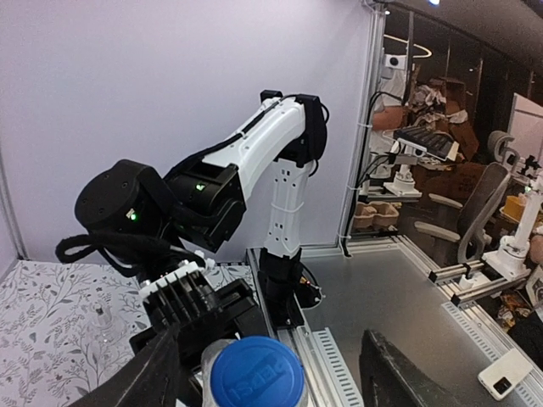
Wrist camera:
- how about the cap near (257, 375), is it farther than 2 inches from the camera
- Yes
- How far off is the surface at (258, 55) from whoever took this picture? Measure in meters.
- 0.626 meters.
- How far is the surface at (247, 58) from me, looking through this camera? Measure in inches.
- Close to 24.6 inches.
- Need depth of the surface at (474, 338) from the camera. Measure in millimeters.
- 513 millimeters from the camera.
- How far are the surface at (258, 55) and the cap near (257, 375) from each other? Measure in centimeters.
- About 67.6 centimeters, straight-line.
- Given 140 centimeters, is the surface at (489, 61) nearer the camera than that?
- No
